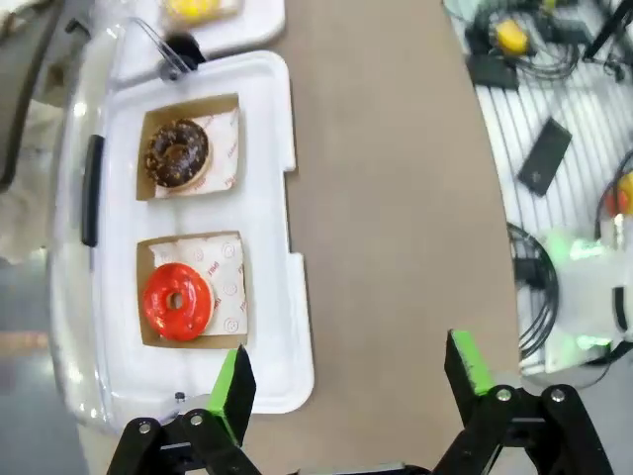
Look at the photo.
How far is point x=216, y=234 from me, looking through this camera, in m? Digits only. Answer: 0.413
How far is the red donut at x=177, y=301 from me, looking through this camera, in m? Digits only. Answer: 0.402
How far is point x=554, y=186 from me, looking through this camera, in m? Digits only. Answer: 0.514
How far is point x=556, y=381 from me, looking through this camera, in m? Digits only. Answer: 0.465
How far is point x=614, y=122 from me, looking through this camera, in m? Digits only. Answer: 0.509
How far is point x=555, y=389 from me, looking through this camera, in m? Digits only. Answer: 0.084
